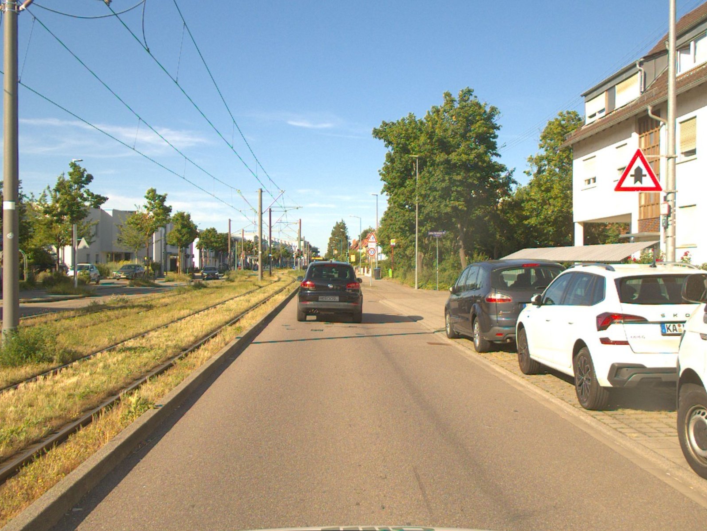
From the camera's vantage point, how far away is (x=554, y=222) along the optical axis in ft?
162

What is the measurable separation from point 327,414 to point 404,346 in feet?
22.2

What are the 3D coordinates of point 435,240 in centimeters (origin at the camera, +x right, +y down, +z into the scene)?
(600, -178, 5206)

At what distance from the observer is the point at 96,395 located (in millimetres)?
8497

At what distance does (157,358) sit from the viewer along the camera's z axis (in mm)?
11778

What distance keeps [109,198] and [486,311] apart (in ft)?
106

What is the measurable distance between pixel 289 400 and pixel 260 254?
49181mm

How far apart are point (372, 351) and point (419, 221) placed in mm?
38407

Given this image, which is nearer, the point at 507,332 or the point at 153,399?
the point at 153,399

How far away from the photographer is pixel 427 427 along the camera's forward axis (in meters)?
7.01

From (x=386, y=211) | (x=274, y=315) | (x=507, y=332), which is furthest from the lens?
(x=386, y=211)

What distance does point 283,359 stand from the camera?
38.7 ft

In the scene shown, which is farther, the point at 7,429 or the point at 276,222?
the point at 276,222

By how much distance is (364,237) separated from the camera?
52606 mm

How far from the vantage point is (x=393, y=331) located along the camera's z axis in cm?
1753

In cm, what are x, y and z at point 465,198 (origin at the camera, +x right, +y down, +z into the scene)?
(744, -417, 4725)

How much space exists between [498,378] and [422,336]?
604 centimetres

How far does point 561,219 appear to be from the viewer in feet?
154

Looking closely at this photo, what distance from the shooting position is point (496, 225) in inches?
2036

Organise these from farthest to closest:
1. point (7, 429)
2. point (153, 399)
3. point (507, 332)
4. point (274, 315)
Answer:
point (274, 315) → point (507, 332) → point (153, 399) → point (7, 429)

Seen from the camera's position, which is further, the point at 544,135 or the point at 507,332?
the point at 544,135

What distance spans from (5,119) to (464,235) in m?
44.8

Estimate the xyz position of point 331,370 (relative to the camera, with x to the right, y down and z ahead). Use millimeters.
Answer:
(-325, 1499, 10688)
